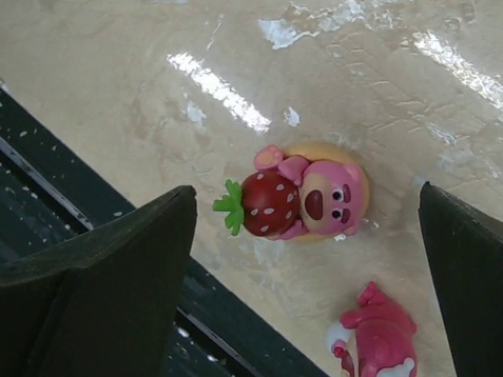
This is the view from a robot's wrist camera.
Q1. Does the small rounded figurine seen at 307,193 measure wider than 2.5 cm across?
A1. Yes.

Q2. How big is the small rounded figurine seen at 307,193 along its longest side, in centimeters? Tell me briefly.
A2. 7 cm, roughly.

